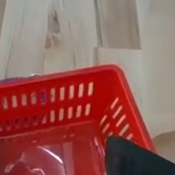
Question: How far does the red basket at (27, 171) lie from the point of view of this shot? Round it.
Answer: 25 centimeters

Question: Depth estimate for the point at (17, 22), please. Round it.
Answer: 34 centimeters

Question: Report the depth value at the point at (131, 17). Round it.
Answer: 36 centimeters

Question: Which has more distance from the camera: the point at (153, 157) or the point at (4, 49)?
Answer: the point at (4, 49)

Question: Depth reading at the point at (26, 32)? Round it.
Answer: 33 centimeters

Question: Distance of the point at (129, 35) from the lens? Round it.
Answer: 34 centimeters

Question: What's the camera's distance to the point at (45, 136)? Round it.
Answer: 27 centimeters

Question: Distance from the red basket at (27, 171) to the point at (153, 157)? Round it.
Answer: 18 centimeters

